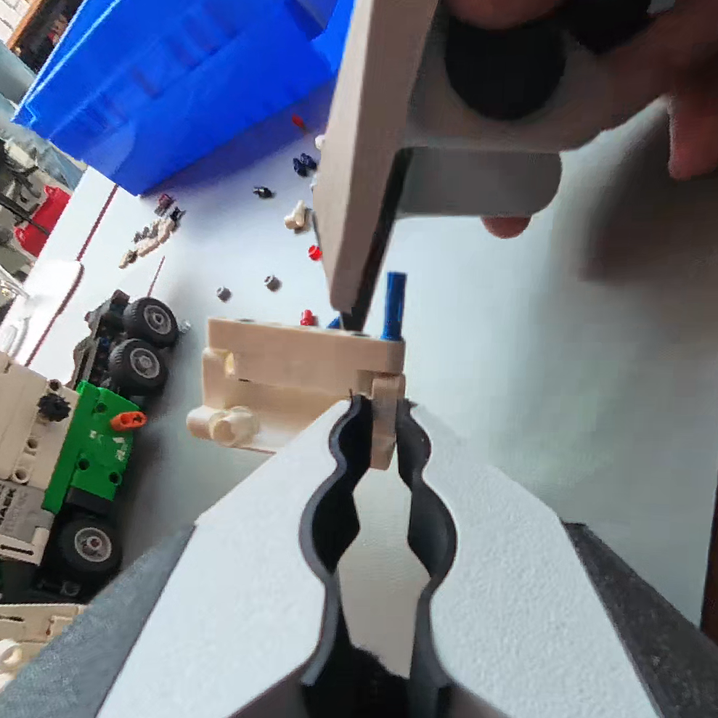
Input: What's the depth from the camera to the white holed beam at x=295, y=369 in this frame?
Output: Maybe 15.5 centimetres.
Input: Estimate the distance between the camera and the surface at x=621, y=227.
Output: Roughly 18.6 centimetres.
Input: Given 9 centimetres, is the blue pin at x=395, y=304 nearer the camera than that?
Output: no
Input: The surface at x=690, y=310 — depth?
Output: Depth: 15.4 centimetres.
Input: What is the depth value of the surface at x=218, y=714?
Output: It's about 6.1 centimetres away.
